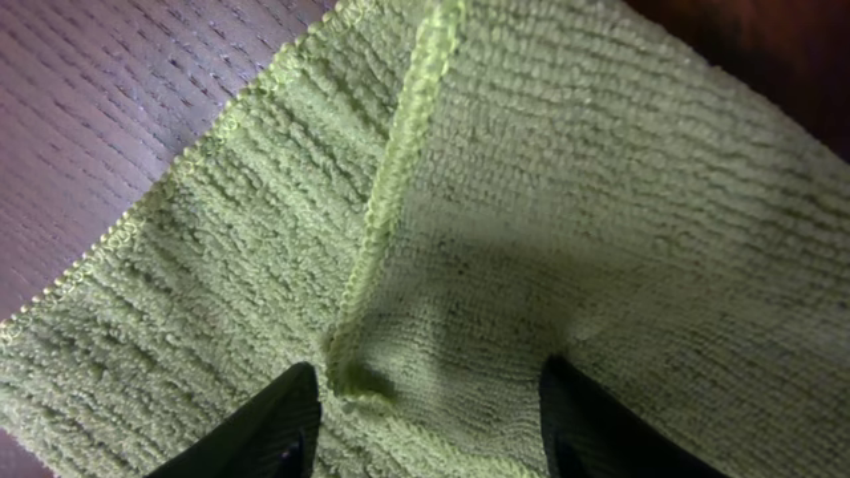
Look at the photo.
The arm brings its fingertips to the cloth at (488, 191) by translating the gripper 12 mm to the right, 46 mm up and 3 mm forward.
